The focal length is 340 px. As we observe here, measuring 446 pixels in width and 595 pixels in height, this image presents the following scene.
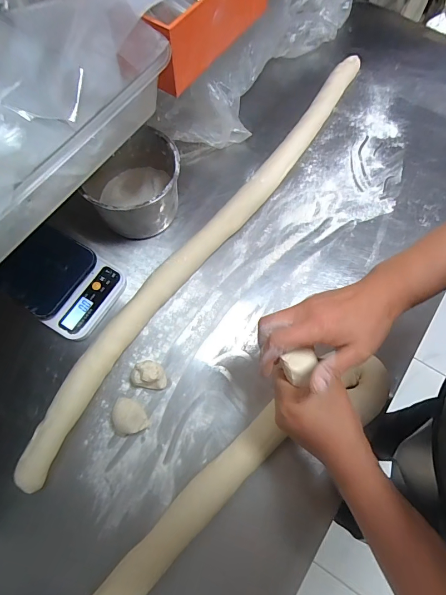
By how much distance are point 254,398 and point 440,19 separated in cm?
109.2

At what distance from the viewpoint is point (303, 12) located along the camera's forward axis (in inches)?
27.67

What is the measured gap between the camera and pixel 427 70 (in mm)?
766

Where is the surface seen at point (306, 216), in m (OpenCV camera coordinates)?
(0.152, -0.147, 0.613)

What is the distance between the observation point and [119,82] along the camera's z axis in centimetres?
33.3

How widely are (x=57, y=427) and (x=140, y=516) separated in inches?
6.27

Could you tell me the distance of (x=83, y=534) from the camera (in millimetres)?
430

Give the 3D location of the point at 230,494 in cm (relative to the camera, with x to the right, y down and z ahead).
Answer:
(1.0, 25.1, 43.0)

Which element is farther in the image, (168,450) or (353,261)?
(353,261)

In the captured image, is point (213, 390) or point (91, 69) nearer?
point (91, 69)

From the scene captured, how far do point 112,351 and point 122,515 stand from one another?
215mm

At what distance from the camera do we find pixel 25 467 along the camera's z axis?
0.436 meters

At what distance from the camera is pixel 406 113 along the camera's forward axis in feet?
2.327

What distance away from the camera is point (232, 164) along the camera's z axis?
2.152 ft

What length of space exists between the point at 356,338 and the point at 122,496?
14.52 inches

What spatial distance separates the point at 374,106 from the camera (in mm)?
711

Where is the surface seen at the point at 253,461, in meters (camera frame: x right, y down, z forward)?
(0.039, 0.214, 0.440)

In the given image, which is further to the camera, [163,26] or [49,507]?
[49,507]

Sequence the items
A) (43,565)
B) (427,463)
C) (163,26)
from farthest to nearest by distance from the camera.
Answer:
(427,463) → (43,565) → (163,26)

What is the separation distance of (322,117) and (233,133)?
0.181 metres

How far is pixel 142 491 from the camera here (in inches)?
17.86

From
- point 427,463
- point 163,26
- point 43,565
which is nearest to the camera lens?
point 163,26

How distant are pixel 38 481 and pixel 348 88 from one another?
2.916 feet
